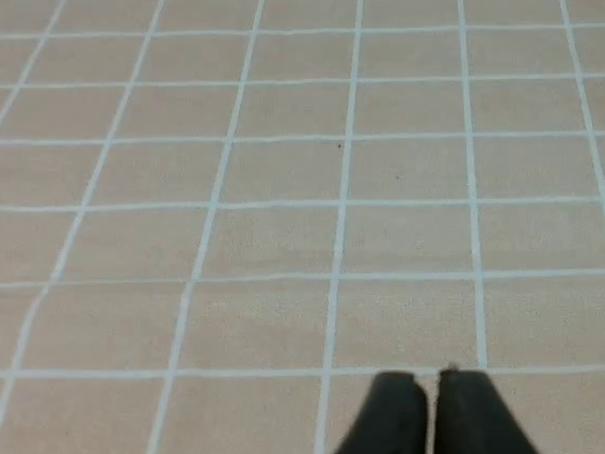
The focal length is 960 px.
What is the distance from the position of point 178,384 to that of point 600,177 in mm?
174

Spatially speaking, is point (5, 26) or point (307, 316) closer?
point (307, 316)

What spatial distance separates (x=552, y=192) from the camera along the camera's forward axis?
0.35m

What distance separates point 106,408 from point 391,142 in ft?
0.51

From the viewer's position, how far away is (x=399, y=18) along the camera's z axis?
455mm

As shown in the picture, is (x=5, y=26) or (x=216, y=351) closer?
(x=216, y=351)

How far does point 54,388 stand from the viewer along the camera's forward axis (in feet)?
1.02

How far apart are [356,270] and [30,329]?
0.11m

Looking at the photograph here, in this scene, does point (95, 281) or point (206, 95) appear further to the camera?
point (206, 95)

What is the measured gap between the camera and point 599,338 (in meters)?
0.30

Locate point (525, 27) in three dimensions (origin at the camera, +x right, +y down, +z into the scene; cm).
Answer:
(10.4, -9.4, 44.1)

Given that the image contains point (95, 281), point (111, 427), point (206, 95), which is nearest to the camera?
point (111, 427)

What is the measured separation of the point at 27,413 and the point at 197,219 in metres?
0.09

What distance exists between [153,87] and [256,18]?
68mm

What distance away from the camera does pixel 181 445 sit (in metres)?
0.29

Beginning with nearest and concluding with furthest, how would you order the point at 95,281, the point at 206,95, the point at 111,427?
the point at 111,427 < the point at 95,281 < the point at 206,95

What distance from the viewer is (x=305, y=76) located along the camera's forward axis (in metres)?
0.42

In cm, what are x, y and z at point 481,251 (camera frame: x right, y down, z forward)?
(6.3, 0.9, 33.6)

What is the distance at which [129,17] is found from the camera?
0.47m

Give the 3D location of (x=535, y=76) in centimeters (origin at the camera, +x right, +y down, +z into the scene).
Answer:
(10.1, -6.6, 41.2)

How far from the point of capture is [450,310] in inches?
12.51

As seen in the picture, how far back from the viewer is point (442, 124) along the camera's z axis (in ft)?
1.28

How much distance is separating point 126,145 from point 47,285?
0.08 metres
